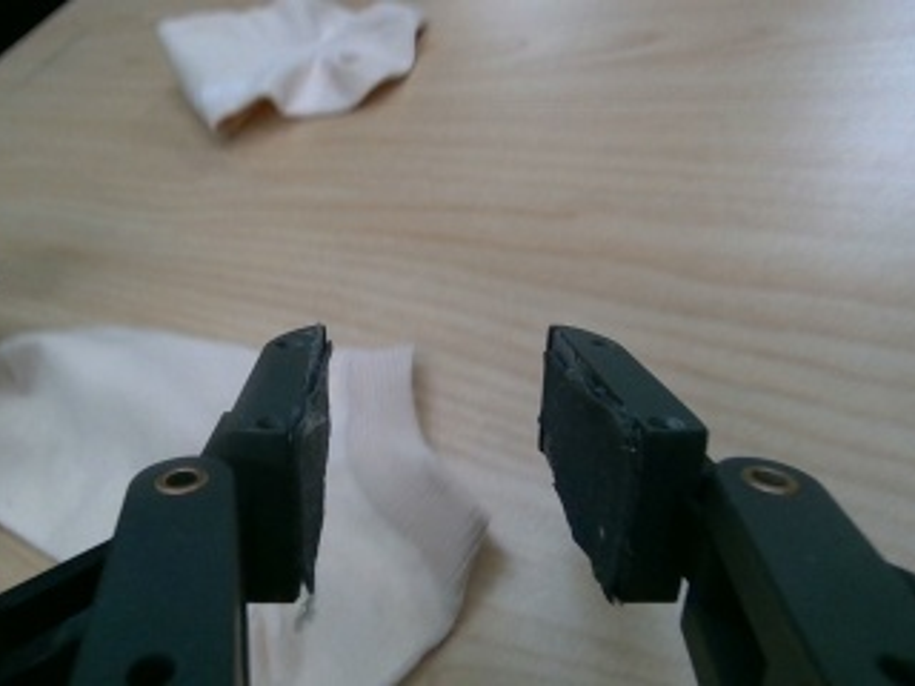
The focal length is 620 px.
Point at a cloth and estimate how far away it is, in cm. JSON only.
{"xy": [298, 55], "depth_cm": 27.9}
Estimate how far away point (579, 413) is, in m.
0.09
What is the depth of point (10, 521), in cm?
17.3
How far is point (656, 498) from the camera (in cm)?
7.2
